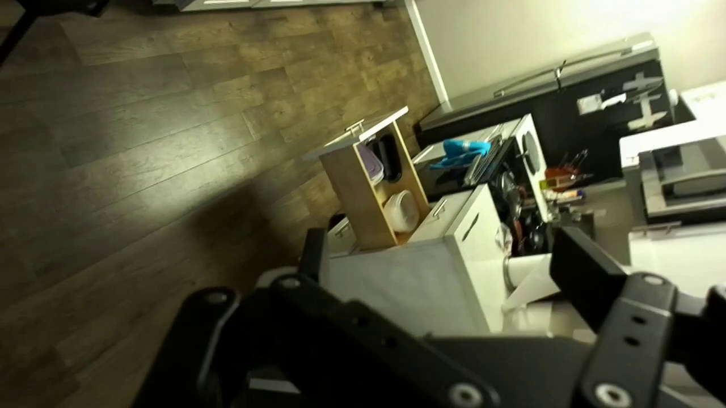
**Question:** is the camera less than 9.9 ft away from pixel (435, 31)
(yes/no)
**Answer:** no

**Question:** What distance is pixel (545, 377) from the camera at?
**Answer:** 0.3 ft

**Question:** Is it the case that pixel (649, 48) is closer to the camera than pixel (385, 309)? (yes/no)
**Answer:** no

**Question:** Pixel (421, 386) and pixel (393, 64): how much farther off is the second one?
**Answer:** 11.4 ft

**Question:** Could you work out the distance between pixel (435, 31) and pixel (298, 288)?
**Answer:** 14.0 ft

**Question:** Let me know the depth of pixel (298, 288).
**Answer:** 0.4 ft

